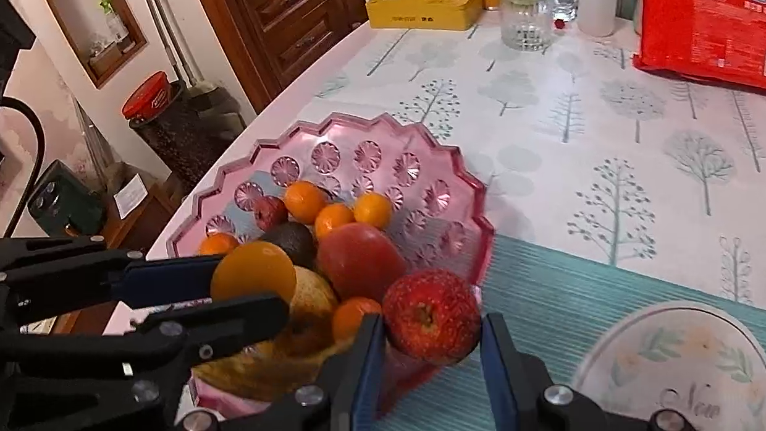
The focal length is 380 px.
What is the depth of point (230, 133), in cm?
136.3
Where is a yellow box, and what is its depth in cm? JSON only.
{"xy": [442, 7], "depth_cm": 52.2}
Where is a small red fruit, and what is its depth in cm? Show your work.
Position in the image: (429, 308)
Edge pixels: (420, 271), (444, 364)
Apparent size = sqrt((444 - 420)**2 + (364 - 271)**2) = 96 px
Physical size ~ 3.0 cm
Distance from the camera = focal length * physical size / apparent size = 380 * 3.0 / 96 = 11.9 cm
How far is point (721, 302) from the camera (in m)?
0.249
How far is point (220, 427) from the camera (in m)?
0.066
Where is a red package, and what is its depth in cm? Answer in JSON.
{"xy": [707, 26], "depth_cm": 34.9}
